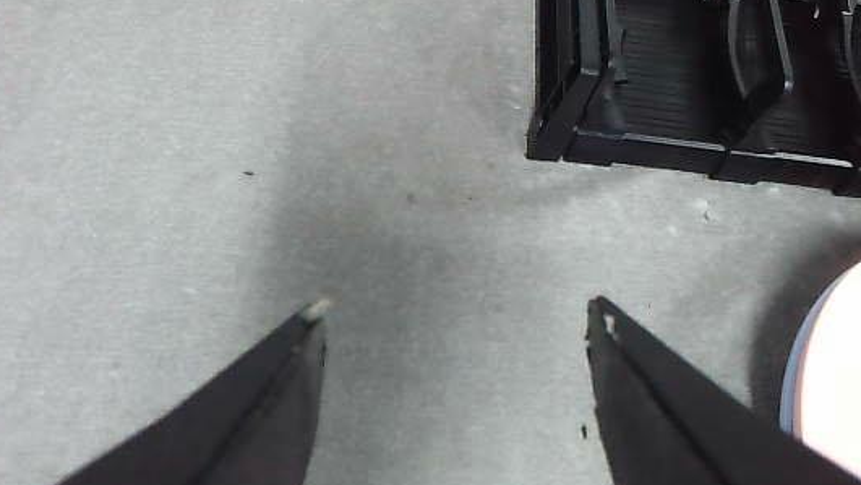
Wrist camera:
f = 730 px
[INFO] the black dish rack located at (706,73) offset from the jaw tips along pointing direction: 276 millimetres
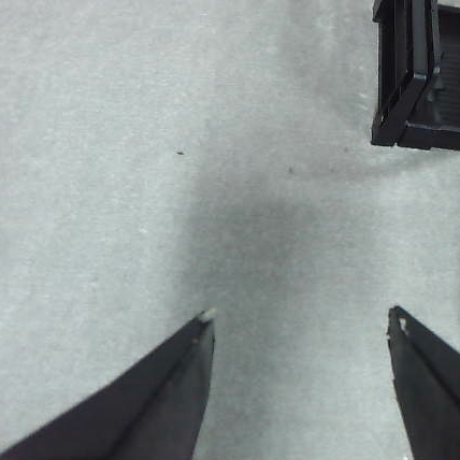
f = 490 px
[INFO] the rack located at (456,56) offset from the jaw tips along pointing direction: 281 millimetres
